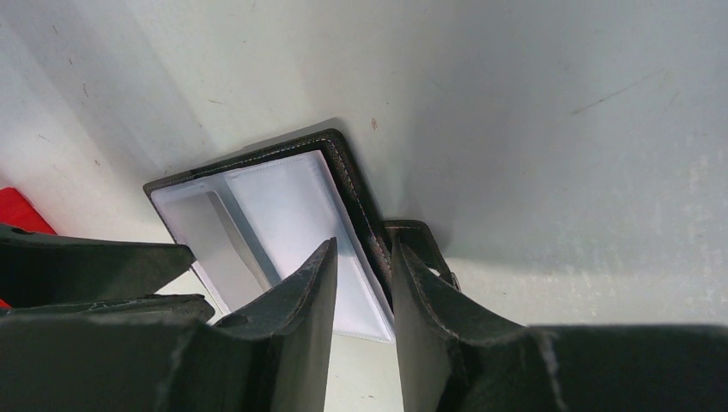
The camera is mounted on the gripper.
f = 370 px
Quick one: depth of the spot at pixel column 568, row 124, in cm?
9.8
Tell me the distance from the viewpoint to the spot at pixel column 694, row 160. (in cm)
8.9
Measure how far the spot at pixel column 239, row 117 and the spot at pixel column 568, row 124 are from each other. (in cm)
12.3
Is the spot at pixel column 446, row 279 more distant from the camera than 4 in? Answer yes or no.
Yes.
